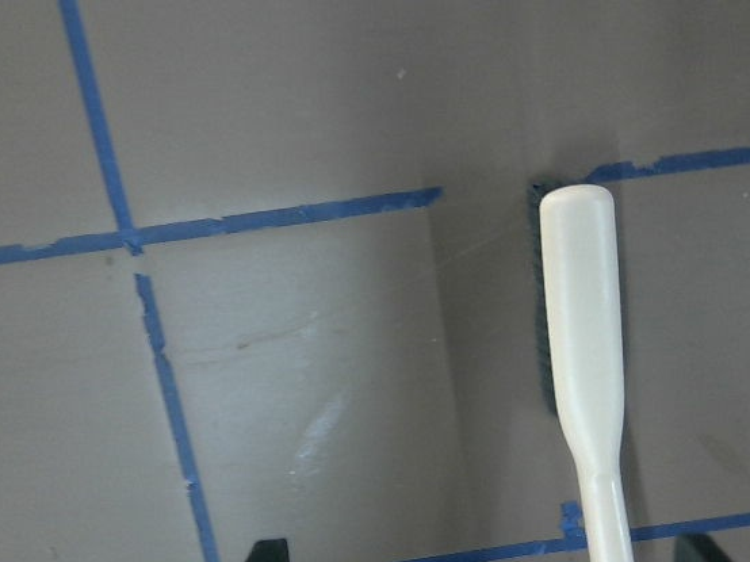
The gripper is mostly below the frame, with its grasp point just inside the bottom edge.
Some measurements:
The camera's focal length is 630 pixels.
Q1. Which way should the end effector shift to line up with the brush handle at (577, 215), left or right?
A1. Right

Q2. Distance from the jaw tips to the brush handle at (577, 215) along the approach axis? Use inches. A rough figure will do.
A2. 8 inches

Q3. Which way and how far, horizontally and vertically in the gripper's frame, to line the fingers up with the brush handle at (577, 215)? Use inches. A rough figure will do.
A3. 3 inches right, 4 inches up

